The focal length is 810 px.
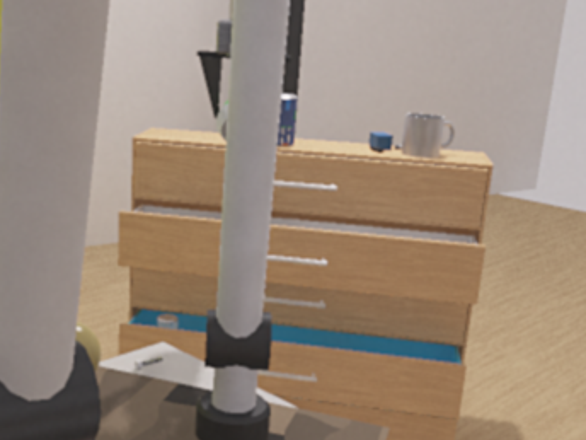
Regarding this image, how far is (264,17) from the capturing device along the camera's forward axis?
57.6 centimetres

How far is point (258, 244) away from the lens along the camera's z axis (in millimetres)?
659

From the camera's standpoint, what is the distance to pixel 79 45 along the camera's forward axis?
33.6cm

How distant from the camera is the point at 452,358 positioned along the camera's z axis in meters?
2.093

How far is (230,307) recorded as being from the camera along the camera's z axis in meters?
0.683

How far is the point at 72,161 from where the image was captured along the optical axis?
36.0 cm

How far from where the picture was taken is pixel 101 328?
105.46 inches

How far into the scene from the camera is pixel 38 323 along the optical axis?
391mm

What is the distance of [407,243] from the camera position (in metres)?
1.833
